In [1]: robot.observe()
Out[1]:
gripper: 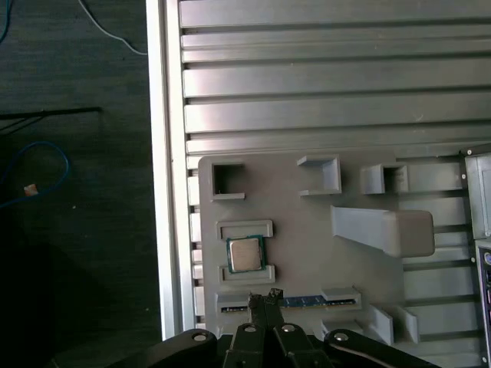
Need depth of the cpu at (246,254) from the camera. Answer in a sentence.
It's roughly 12.3 inches from the lens.

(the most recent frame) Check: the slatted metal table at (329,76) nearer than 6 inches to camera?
no

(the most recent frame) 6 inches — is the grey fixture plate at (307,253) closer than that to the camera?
no

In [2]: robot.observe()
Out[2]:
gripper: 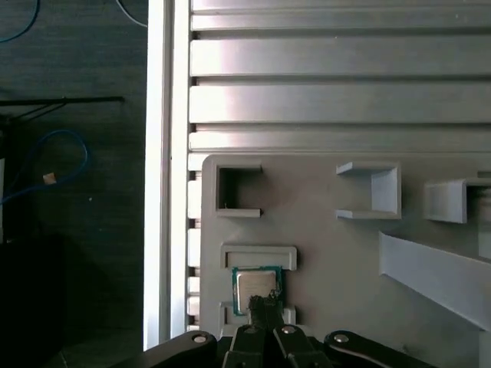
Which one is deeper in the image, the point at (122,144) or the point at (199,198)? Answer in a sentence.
The point at (122,144) lies farther out.

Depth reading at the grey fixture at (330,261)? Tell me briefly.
Somewhere near 9.4 inches.

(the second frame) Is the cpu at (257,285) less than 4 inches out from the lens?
no

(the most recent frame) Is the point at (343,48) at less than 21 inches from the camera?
yes

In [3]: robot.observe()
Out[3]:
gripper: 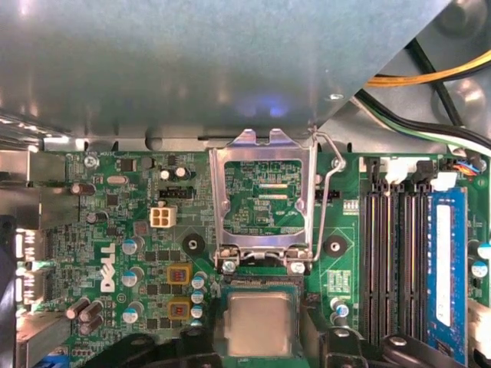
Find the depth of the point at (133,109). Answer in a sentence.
The camera is 4.3 inches from the point at (133,109).

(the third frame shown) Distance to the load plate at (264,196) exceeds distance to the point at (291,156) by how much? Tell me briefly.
Something like 1.0 inches.

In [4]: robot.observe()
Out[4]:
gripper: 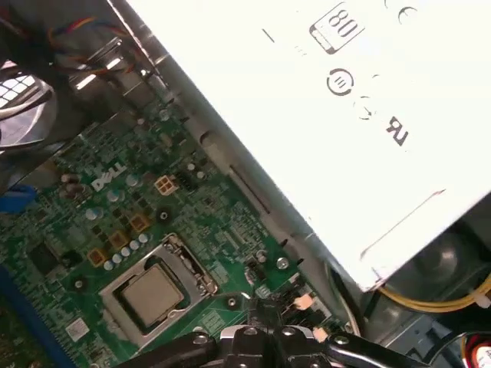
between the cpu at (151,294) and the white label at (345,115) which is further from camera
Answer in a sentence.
The more distant is the cpu.

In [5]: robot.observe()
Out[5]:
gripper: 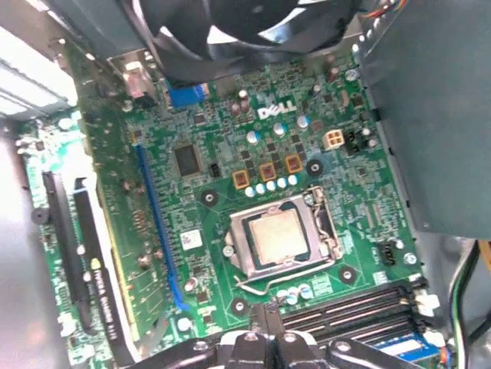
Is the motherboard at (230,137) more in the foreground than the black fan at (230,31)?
no

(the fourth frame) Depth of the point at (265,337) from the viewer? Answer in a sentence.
It's about 3.9 inches away.

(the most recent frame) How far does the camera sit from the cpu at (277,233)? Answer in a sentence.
I'd estimate 7.9 inches.

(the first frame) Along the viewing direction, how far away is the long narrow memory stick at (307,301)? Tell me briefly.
Depth: 12.4 inches.

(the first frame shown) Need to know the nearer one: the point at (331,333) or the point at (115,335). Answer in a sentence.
The point at (331,333) is nearer the lens.

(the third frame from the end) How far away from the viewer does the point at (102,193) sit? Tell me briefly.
About 6.4 inches from the camera.

